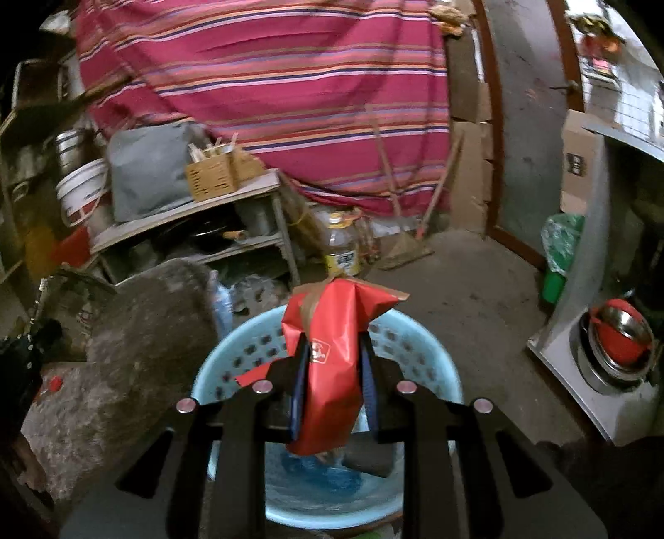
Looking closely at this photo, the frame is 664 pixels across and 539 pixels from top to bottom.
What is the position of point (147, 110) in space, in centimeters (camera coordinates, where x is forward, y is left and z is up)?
(73.2, 82.5, 72.4)

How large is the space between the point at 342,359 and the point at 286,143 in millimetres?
1140

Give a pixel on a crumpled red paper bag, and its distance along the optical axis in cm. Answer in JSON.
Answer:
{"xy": [332, 344], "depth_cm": 10.1}

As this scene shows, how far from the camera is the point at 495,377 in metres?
0.668

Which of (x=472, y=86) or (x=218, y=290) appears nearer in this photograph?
(x=218, y=290)

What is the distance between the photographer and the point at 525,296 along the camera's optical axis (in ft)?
3.055

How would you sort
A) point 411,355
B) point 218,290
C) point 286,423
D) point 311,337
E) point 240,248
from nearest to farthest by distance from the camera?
point 286,423, point 311,337, point 411,355, point 218,290, point 240,248

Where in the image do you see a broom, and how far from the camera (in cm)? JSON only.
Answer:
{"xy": [398, 231], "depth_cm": 138.4}

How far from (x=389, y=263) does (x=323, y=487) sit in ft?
3.561

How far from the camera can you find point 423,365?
9.82 inches

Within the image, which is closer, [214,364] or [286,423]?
[286,423]

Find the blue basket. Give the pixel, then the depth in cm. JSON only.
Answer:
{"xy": [419, 344], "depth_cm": 25.1}

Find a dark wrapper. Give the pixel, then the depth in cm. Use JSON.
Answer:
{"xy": [369, 456], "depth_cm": 29.7}

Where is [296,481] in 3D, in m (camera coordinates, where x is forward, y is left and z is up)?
(0.282, 0.054, -0.310)

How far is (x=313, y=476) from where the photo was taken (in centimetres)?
29.4

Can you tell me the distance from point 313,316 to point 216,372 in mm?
195

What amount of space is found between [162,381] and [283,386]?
9.68 inches

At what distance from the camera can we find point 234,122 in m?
0.910

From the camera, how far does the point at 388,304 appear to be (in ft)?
0.402

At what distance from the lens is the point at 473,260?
4.002 ft

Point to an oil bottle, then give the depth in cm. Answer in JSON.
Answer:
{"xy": [342, 245], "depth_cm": 110.3}

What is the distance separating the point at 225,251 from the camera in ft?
2.811
